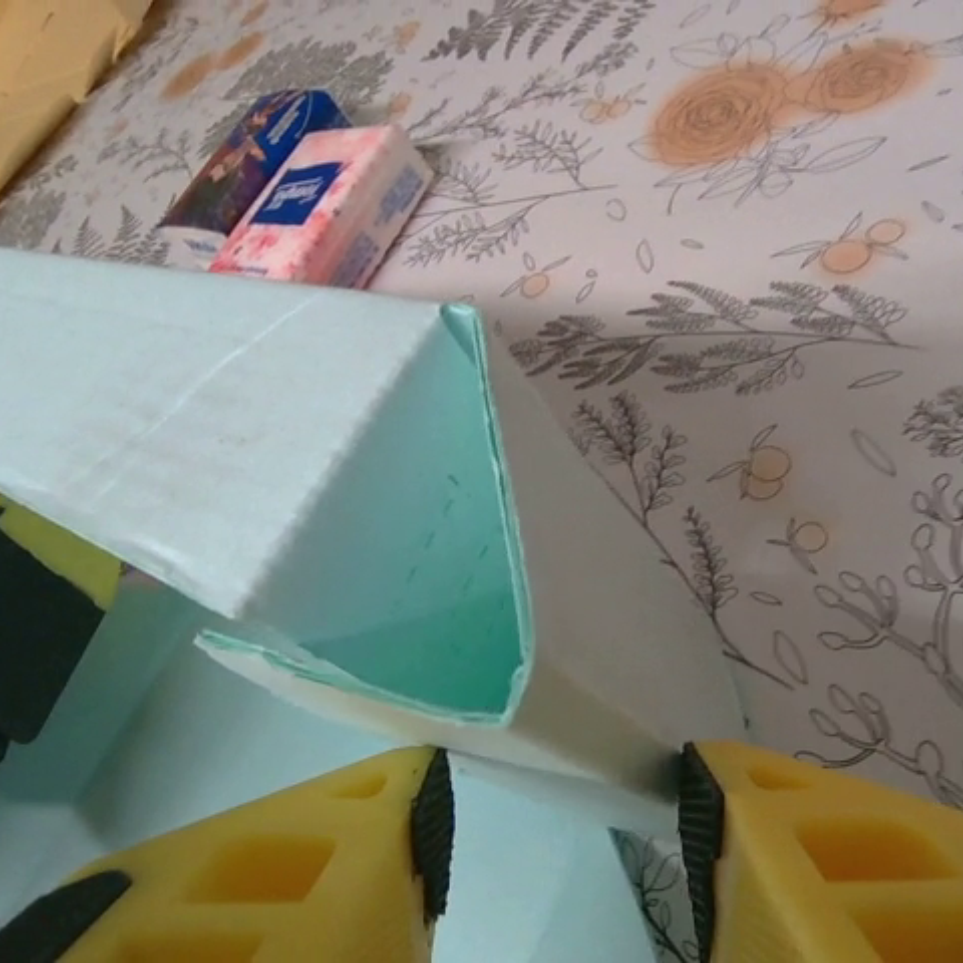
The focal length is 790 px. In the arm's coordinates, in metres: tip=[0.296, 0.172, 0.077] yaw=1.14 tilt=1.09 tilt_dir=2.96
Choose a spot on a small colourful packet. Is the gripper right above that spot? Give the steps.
Small colourful packet: pixel (281, 119)
Spot straight below the gripper: (567, 779)
Gap right in the picture ≈ -0.126 m
Gap up in the picture ≈ 0.265 m
Picture right, in the arm's axes = (cos(yaw), sin(yaw)) = (cos(1.14), sin(1.14)) = (0.418, 0.909)
Picture up, in the arm's axes = (-sin(yaw), cos(yaw)) = (-0.909, 0.418)
Move = gap right * picture right + gap up * picture up = -0.126 * (0.418, 0.909) + 0.265 * (-0.909, 0.418) = (-0.294, -0.004) m
Goal = tip + move = (0.296, 0.172) + (-0.294, -0.004) = (0.002, 0.168) m
Length of the move = sqrt((-0.294)^2 + (-0.004)^2) = 0.294 m
Lined up (within 0.02 m)? 0.294 >= 0.02, so no
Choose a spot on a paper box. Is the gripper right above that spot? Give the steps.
Paper box: pixel (322, 460)
Spot straight below the gripper: (567, 779)
Gap right in the picture ≈ -0.006 m
Gap up in the picture ≈ 0.023 m
Picture right, in the arm's axes = (cos(yaw), sin(yaw)) = (cos(1.14), sin(1.14)) = (0.418, 0.909)
Picture up, in the arm's axes = (-sin(yaw), cos(yaw)) = (-0.909, 0.418)
Move = gap right * picture right + gap up * picture up = -0.006 * (0.418, 0.909) + 0.023 * (-0.909, 0.418) = (-0.023, 0.004) m
Goal = tip + move = (0.296, 0.172) + (-0.023, 0.004) = (0.273, 0.176) m
Length of the move = sqrt((-0.023)^2 + 0.004^2) = 0.023 m
Lined up (within 0.02 m)? 0.023 >= 0.02, so no
